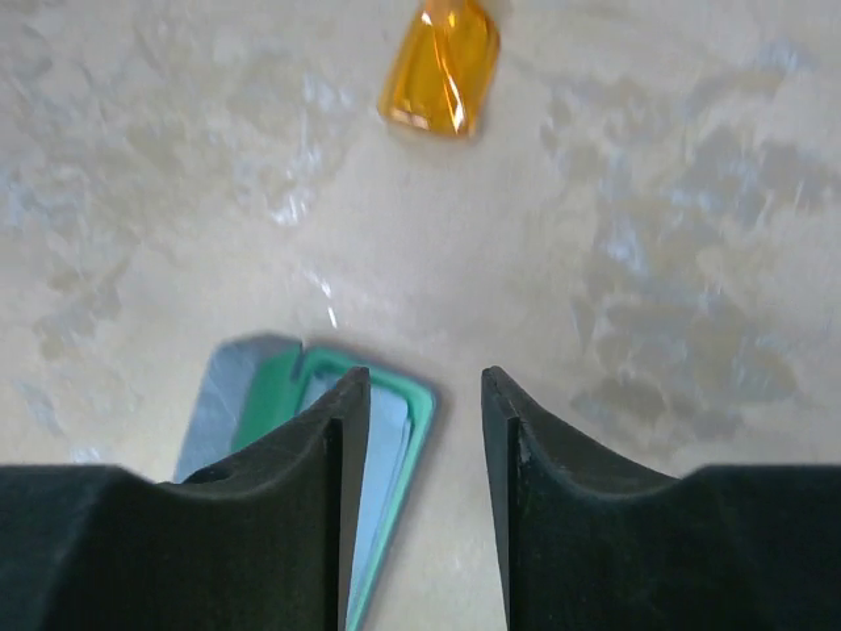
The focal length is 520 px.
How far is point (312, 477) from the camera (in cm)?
7.8
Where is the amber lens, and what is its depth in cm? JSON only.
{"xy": [440, 66], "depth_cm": 23.0}
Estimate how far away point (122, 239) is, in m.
0.27
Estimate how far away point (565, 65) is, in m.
0.23
